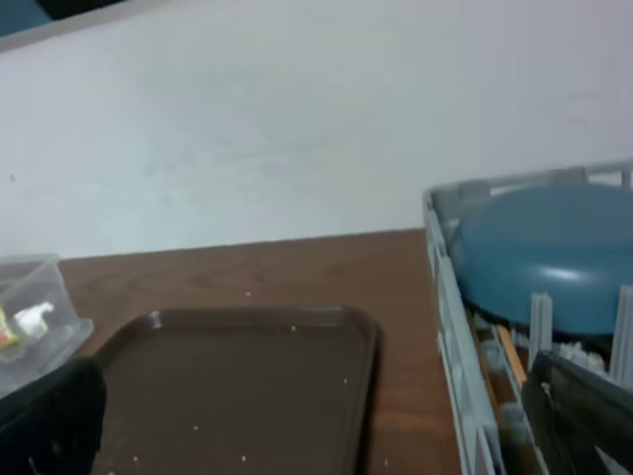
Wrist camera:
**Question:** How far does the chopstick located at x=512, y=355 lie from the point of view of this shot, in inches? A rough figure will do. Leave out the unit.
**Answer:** 13

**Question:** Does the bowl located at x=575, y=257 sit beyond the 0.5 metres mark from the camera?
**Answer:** nope

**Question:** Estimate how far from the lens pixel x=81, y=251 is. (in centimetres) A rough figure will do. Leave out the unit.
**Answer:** 77

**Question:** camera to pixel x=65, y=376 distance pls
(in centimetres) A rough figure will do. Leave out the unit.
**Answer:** 8

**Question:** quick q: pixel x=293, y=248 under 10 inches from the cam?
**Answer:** nope

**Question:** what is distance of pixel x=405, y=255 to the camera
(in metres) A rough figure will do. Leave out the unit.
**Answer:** 0.56

